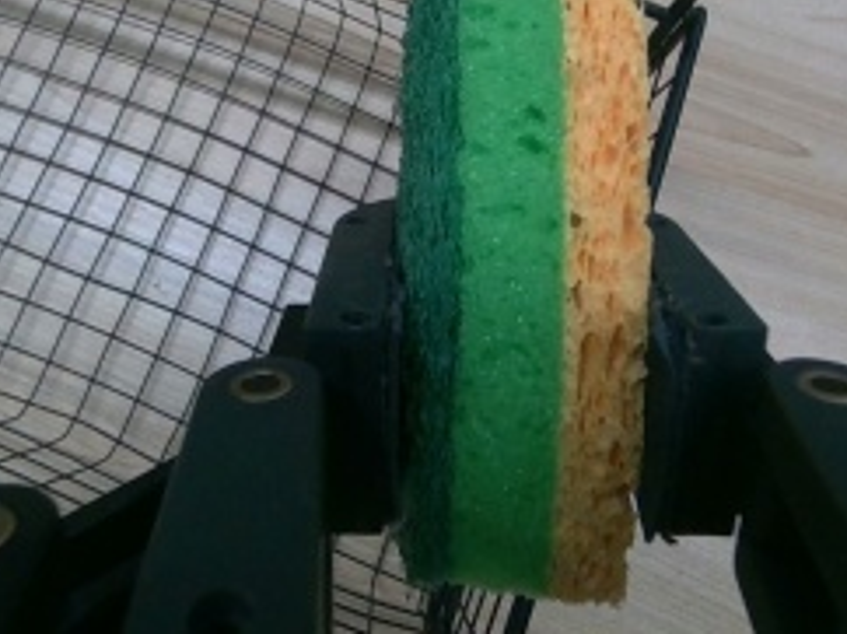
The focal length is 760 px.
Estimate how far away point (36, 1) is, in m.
0.236
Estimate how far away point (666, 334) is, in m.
0.079
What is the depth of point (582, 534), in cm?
8.0
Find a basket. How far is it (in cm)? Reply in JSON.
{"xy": [29, 243], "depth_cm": 21.6}
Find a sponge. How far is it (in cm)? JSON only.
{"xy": [523, 204], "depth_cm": 7.7}
